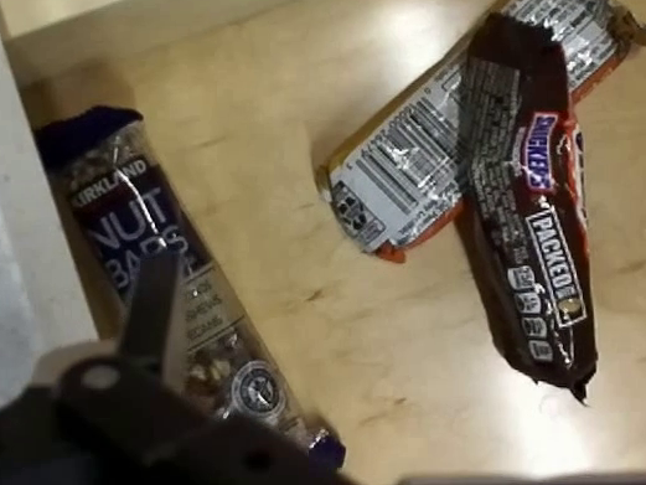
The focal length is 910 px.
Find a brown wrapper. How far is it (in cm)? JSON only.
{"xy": [522, 132], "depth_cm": 27.5}
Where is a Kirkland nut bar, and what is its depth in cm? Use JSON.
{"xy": [108, 175], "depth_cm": 31.5}
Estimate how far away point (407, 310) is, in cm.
32.5
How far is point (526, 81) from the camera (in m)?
0.266
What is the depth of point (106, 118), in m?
0.318
